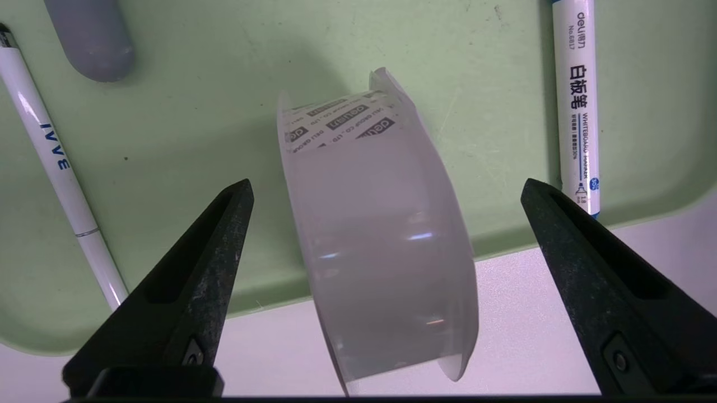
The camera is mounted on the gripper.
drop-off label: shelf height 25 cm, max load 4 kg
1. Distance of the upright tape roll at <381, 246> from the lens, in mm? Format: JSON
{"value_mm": 83}
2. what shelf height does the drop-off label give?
the label gives a shelf height of 25 cm.
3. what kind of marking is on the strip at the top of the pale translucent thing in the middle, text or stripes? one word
text
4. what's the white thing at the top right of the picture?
a whiteboard marker
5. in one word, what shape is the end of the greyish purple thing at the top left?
rounded
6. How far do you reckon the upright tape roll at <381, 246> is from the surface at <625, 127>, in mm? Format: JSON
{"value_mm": 176}
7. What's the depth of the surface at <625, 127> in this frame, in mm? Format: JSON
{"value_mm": 185}
